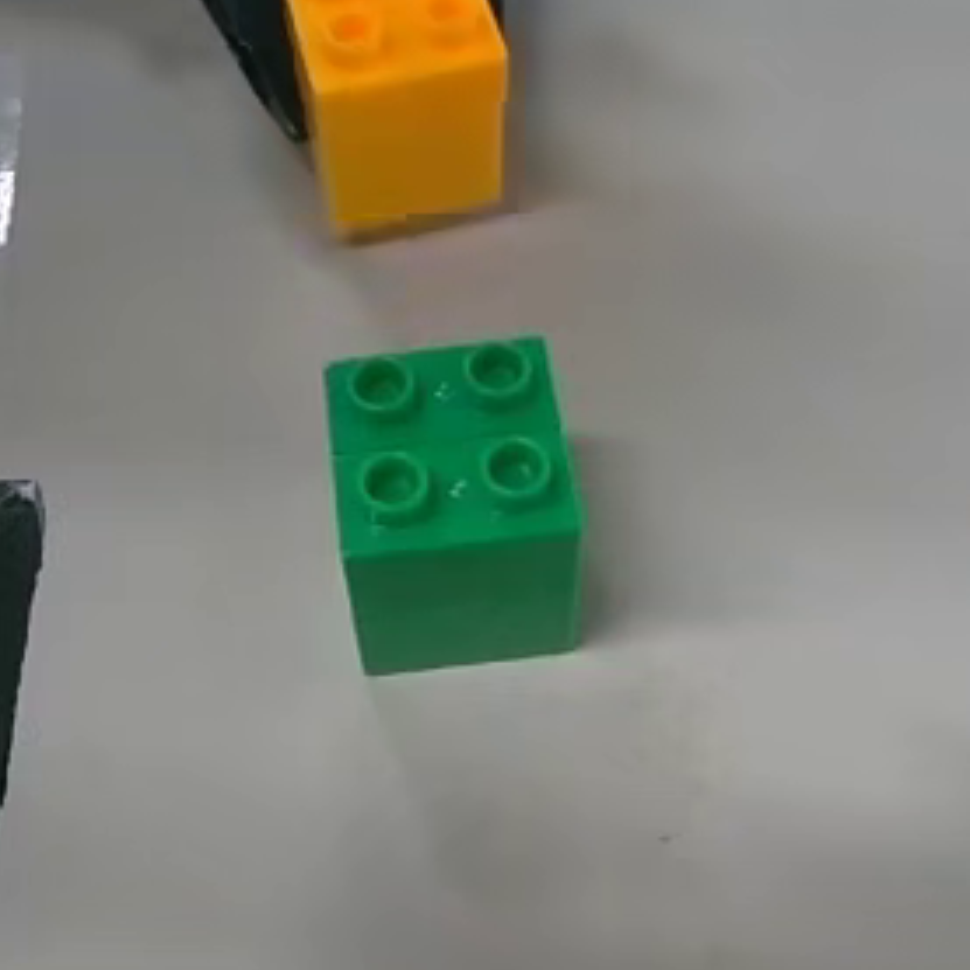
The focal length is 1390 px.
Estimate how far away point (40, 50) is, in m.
0.275
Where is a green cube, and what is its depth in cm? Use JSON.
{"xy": [449, 449], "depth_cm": 17.5}
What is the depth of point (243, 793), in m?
0.186
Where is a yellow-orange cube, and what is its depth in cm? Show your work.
Position in the image: (400, 50)
Edges: (302, 93), (505, 54)
Size in pixels = √((505 − 302)² + (93 − 54)²) = 207 px
Real size ≈ 3.1 cm
Distance from the camera = focal length × real size / size in pixels = 1390 × 3.1 / 207 = 20.8 cm
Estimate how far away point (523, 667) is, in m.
0.195
